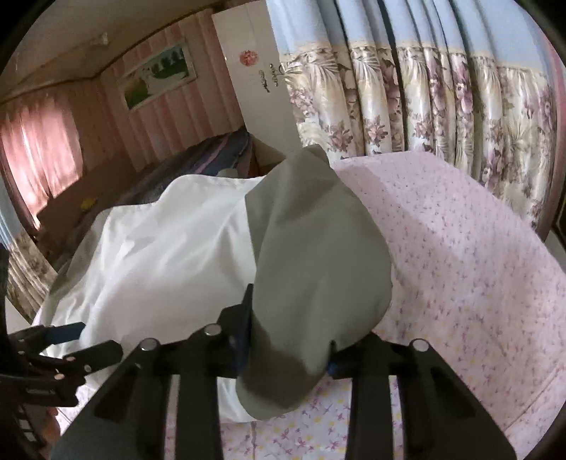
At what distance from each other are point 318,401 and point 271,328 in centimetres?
7.0

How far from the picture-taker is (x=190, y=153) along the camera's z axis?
7.927 feet

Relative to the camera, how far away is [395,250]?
19.0cm

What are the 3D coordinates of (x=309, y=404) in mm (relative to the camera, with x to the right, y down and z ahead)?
(15, 106, 103)

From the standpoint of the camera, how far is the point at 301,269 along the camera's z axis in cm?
9.5

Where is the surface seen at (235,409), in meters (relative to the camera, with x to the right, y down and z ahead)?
(-0.034, 0.119, 0.109)

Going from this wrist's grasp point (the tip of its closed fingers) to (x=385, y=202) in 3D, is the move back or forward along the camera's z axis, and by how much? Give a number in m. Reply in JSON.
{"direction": "forward", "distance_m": 0.126}

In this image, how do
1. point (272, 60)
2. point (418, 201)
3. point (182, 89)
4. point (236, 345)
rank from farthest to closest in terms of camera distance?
point (182, 89) → point (272, 60) → point (418, 201) → point (236, 345)

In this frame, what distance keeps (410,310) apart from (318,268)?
10.3 centimetres

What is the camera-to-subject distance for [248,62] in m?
1.87

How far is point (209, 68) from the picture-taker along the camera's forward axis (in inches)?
89.91

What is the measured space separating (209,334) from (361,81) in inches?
17.60

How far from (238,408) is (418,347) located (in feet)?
0.40

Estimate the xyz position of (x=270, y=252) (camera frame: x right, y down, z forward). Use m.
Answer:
(-0.007, 0.009, 0.106)

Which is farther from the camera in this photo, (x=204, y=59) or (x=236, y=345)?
(x=204, y=59)

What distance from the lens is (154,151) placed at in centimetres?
299.7

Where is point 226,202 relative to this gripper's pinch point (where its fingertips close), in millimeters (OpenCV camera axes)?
(-76, -76, 142)

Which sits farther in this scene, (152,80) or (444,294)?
(152,80)

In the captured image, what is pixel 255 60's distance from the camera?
186.1 cm

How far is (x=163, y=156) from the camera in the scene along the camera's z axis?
10.083ft

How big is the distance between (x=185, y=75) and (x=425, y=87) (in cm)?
333.1

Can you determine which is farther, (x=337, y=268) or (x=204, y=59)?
(x=204, y=59)

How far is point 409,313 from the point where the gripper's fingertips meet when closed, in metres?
0.10

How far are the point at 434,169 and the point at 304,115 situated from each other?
296mm

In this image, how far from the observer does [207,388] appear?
0.159ft

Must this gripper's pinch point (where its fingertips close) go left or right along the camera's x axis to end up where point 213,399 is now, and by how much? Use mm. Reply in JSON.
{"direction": "left", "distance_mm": 21}

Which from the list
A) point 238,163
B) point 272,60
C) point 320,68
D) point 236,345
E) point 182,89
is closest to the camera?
point 236,345
